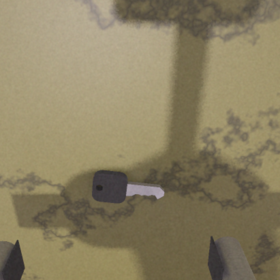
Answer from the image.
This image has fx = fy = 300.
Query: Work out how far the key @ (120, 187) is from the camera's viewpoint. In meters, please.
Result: Roughly 0.160 m.
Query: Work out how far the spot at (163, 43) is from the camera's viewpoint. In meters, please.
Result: Roughly 0.129 m.
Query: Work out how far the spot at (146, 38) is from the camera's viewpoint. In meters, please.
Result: Roughly 0.128 m.
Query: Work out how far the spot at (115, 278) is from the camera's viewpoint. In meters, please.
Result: Roughly 0.198 m.
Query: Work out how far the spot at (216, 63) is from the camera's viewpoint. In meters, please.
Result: Roughly 0.134 m.
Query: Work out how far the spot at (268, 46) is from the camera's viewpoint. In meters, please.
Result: Roughly 0.131 m.
